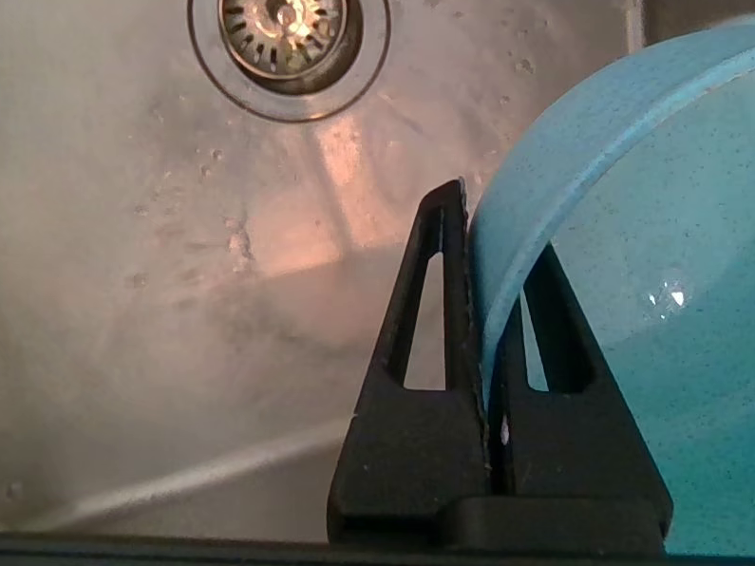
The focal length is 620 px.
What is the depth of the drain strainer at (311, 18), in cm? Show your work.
Real size ≈ 10.9 cm
Endpoints: (189, 18), (388, 18)
Size in the image = 388 - 189 = 199 px
Distance = focal length * real size / size in the image = 620 * 10.9 / 199 = 34.0 cm
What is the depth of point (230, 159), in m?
0.340
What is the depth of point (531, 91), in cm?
39.8
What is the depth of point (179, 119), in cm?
32.7
